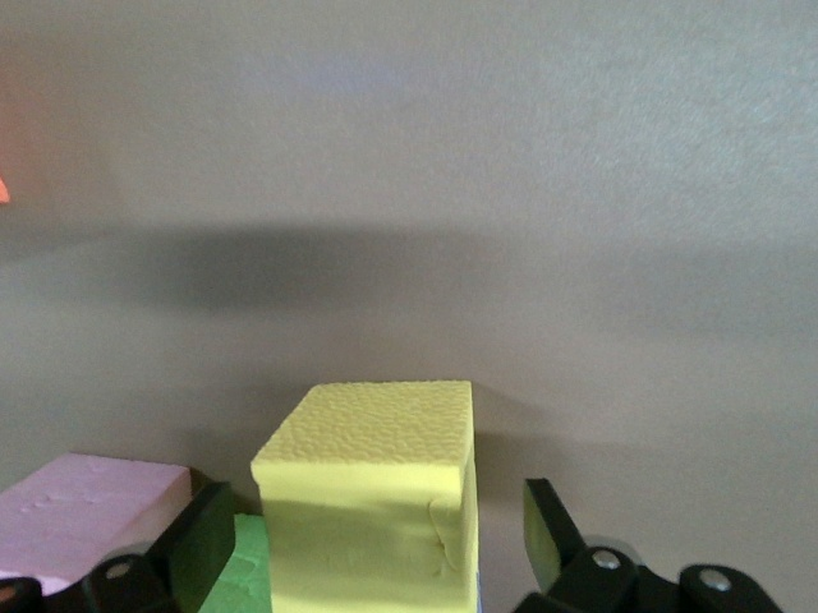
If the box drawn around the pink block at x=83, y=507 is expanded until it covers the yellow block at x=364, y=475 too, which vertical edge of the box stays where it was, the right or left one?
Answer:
left
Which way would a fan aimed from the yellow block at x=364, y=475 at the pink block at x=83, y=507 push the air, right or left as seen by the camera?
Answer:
left
